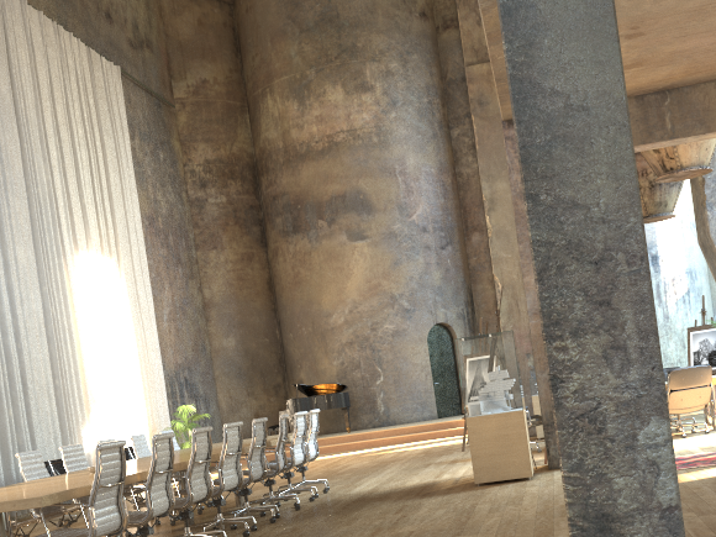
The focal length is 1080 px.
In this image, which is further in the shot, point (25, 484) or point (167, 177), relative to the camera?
point (167, 177)

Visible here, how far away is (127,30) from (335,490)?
15.2 m

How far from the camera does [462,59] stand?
2813cm

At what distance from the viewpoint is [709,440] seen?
42.1ft

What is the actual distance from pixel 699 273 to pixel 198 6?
45.5ft

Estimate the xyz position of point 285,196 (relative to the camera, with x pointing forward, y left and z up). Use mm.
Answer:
(27092, 1771, 1708)

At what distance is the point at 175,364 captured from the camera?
2411 centimetres

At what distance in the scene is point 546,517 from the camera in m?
7.90

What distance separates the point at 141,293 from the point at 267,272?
6.24m

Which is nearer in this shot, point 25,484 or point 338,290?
point 25,484

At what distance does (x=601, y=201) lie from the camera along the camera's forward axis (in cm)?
441

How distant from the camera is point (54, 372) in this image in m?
17.8

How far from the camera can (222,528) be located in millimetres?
9557

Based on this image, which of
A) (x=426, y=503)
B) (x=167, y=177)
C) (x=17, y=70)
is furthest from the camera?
(x=167, y=177)

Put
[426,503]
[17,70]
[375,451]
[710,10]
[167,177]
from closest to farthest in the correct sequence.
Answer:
[710,10], [426,503], [17,70], [375,451], [167,177]

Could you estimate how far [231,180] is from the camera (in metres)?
27.9

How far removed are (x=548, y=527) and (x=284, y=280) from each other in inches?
797

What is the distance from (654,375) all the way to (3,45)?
16.2m

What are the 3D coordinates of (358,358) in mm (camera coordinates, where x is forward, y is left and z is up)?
(25911, -17, -2152)

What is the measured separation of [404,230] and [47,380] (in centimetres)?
1109

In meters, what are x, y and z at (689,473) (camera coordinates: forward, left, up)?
(9.56, -2.95, -1.82)

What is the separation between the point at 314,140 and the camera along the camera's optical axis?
1049 inches

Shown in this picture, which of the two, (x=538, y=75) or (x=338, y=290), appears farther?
(x=338, y=290)
